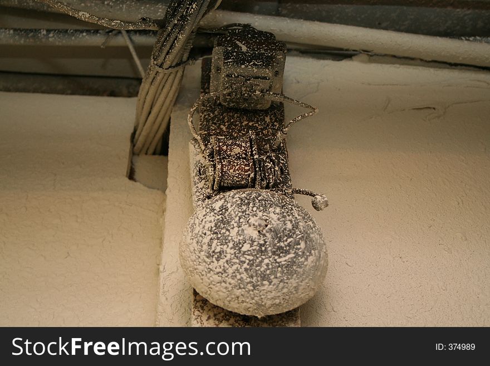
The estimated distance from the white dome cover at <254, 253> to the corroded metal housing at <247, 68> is 5.9 inches.
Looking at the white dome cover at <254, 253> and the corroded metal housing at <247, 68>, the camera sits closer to the white dome cover.
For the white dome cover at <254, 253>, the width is 3.3 inches.
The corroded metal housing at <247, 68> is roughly 2.0 inches across.
